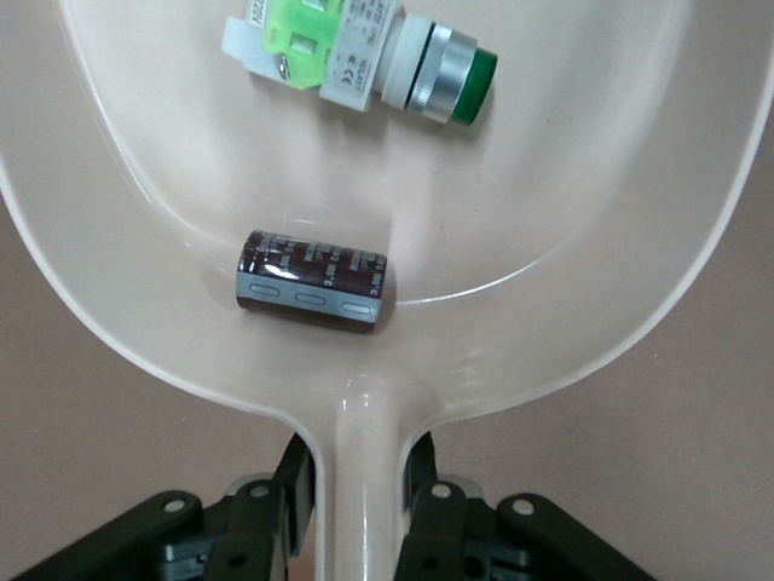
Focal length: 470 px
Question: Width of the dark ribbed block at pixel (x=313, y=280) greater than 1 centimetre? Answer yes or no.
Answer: yes

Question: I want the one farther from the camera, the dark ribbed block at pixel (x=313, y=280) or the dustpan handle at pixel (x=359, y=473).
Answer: the dark ribbed block

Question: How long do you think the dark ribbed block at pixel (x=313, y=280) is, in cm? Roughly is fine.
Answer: roughly 5 centimetres

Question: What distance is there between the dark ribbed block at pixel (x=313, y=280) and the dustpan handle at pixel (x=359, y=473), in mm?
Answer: roughly 75 millimetres

